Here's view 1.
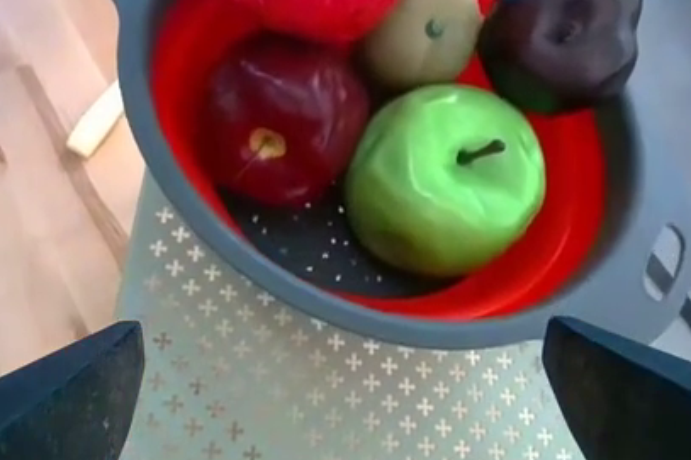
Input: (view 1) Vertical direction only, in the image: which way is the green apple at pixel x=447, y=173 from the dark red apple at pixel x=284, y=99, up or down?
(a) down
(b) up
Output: a
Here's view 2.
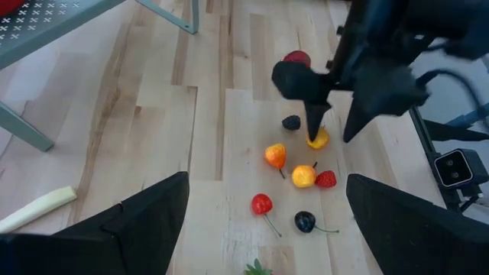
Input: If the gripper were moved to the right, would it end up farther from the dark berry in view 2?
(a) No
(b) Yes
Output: a
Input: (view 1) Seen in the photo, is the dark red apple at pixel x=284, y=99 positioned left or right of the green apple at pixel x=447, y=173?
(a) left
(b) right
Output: a
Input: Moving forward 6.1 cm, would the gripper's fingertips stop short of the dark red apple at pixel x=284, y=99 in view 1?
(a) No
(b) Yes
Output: b
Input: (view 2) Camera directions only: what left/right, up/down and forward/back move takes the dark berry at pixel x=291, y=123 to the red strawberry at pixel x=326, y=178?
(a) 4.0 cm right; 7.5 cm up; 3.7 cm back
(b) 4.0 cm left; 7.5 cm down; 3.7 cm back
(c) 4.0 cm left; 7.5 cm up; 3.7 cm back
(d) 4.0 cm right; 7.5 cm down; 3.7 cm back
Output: d
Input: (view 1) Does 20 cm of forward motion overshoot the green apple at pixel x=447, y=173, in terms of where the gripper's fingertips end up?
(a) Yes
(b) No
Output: a
